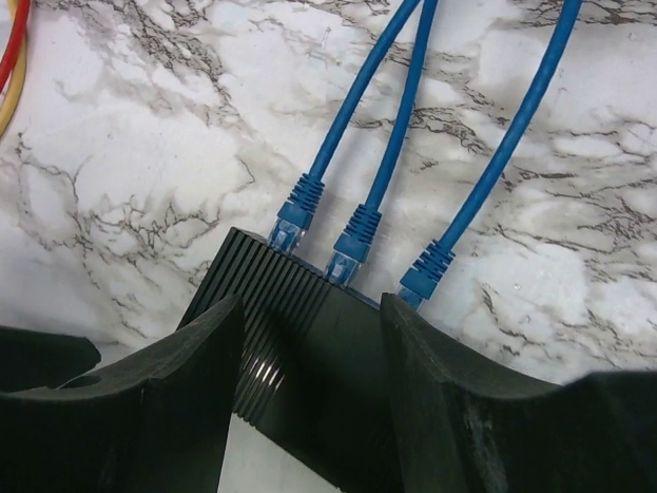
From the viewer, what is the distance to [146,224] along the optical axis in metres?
0.22

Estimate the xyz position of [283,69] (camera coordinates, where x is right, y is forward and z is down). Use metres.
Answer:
(-0.023, 0.208, -0.089)

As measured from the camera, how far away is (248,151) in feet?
0.68

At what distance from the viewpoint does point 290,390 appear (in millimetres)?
159

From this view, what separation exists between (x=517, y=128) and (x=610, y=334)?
87 millimetres

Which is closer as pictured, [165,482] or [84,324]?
[165,482]

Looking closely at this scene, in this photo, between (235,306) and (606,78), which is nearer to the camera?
(235,306)

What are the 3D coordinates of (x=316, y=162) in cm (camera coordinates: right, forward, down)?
(-0.5, 17.7, -3.6)

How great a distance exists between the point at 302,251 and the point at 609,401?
164mm

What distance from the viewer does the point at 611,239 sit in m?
0.16

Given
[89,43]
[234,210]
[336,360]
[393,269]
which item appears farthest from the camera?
[89,43]

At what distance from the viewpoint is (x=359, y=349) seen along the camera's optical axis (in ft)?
0.51

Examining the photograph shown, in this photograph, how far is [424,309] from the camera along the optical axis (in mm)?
176

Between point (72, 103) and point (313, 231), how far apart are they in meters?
0.17

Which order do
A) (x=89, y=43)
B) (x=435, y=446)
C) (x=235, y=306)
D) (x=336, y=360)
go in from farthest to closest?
(x=89, y=43) > (x=336, y=360) > (x=235, y=306) > (x=435, y=446)

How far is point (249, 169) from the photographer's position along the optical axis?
205 millimetres

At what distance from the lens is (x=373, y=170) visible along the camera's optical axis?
0.620 feet

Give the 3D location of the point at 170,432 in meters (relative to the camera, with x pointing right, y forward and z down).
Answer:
(-0.031, 0.079, 0.036)

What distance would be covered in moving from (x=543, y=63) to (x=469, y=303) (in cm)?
9.6

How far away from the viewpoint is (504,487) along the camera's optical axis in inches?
2.05

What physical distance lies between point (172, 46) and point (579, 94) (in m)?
0.20

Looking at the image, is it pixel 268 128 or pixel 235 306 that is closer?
pixel 235 306

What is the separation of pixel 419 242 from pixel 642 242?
0.280ft
